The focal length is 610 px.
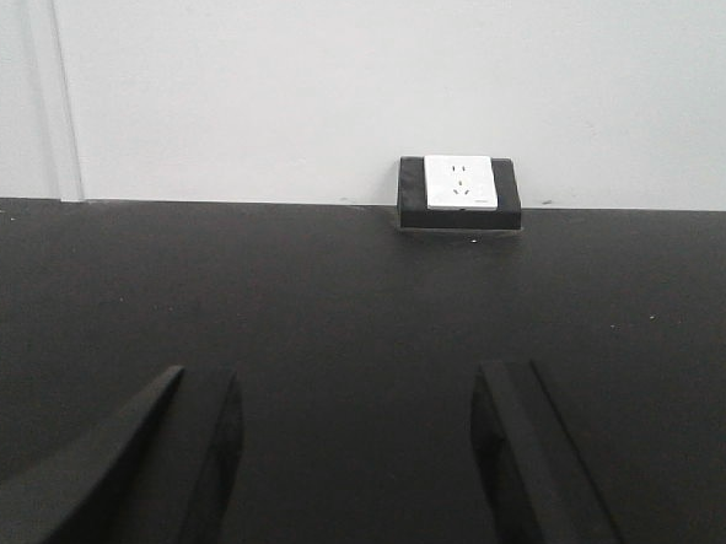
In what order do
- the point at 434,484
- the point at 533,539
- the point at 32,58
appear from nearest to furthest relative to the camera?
1. the point at 533,539
2. the point at 434,484
3. the point at 32,58

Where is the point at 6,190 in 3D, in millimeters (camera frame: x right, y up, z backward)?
(-460, 105, -783)

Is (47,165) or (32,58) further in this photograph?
(47,165)

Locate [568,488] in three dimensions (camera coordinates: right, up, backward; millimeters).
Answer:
(28, -29, -85)

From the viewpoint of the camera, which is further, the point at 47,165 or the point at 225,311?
the point at 47,165

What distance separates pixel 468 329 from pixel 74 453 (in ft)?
1.458

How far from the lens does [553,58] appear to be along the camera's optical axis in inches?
28.62

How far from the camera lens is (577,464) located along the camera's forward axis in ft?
0.293

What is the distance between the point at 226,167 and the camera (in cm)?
77.9

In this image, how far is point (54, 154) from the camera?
76.0 cm

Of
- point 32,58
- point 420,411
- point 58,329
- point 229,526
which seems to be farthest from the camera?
point 32,58

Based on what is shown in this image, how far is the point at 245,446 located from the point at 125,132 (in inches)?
20.64

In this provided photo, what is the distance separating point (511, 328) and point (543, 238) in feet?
0.742

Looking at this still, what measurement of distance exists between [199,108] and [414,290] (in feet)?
1.230

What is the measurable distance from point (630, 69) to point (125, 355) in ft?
2.131

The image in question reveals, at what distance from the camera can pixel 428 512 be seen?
33.1 cm

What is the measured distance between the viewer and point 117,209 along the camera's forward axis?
755mm

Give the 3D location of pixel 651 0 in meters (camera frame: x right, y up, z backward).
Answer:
(0.334, 0.315, -0.700)

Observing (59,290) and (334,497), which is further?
(59,290)

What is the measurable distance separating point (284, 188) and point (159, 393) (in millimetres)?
705

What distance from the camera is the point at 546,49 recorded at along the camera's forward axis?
72.3 cm

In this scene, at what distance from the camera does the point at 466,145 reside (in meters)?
0.772

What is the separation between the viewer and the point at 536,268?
63.0 centimetres
